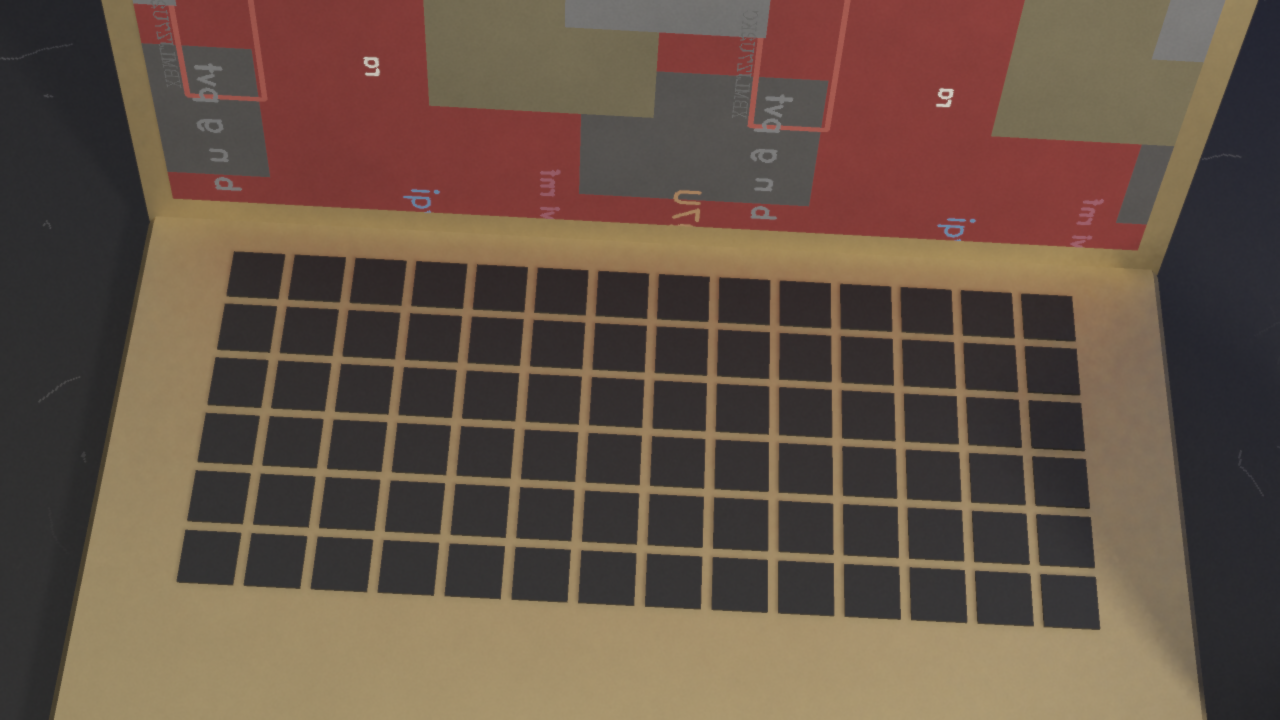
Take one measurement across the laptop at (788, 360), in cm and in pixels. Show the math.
Actual span ≈ 32.0 cm
Edges: (121, 360), (1166, 360)
Span in pixels = 1166 − 121 = 1045 px
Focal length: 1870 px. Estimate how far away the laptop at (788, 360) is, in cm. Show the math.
Depth = focal length × actual span ÷ span in pixels = 1870 × 32.0 ÷ 1045 = 57.3 cm
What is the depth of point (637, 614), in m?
0.531
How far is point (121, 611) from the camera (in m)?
0.526
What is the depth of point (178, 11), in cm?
52.8
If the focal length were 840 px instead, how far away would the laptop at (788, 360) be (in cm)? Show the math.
Depth = focal length × actual span ÷ span in pixels = 840 × 32.0 ÷ 1045 = 25.7 cm
